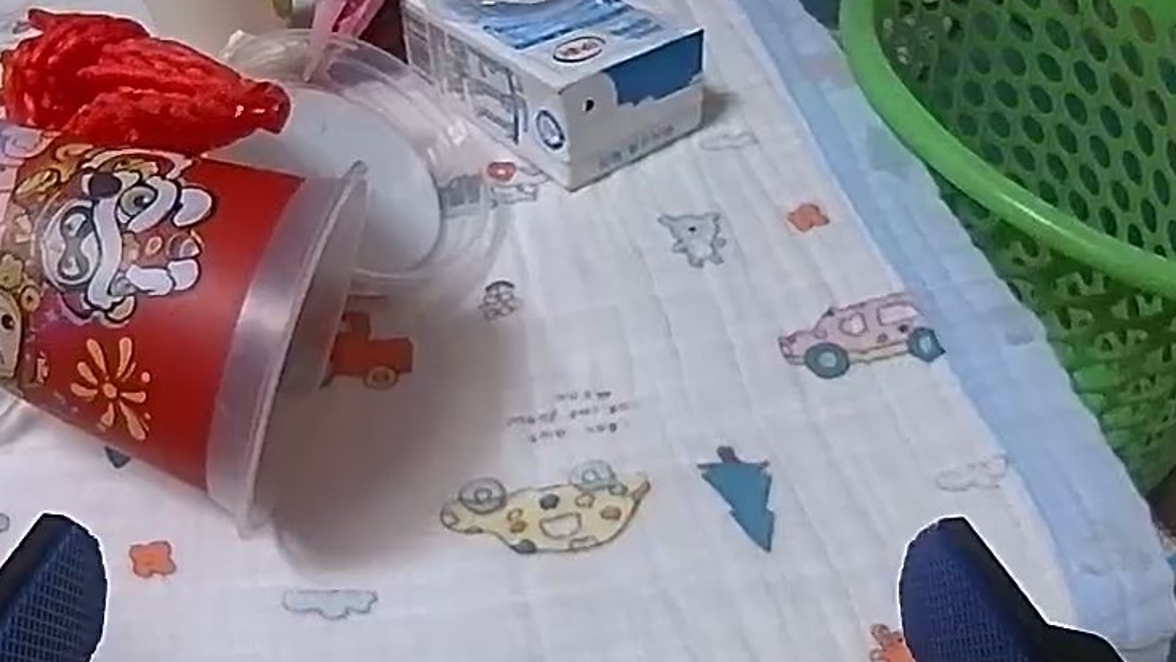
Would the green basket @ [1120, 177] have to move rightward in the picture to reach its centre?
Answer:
no
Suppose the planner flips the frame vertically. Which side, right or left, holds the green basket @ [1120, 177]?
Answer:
right
